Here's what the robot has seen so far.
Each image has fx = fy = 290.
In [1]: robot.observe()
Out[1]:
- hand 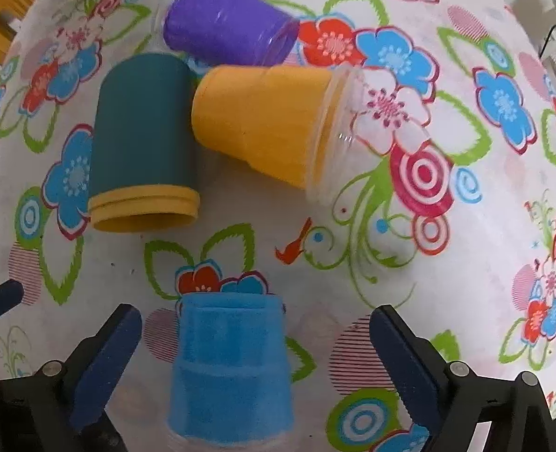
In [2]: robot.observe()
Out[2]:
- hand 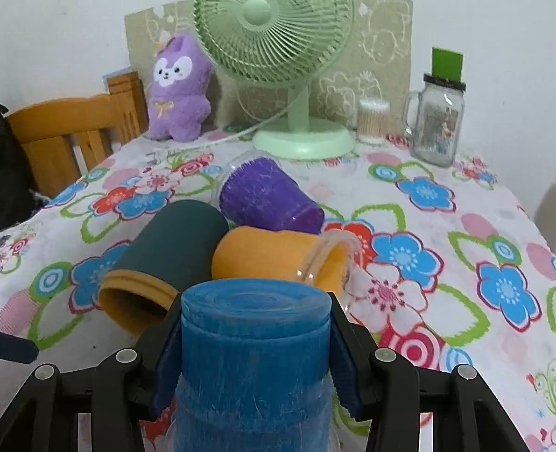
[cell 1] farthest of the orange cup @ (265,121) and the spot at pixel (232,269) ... The spot at pixel (232,269).
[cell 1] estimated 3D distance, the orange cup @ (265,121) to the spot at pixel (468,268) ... 17cm.
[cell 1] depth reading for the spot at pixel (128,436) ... 16cm.
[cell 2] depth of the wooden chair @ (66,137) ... 64cm.
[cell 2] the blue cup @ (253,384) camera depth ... 7cm.
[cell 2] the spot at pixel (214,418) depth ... 7cm.
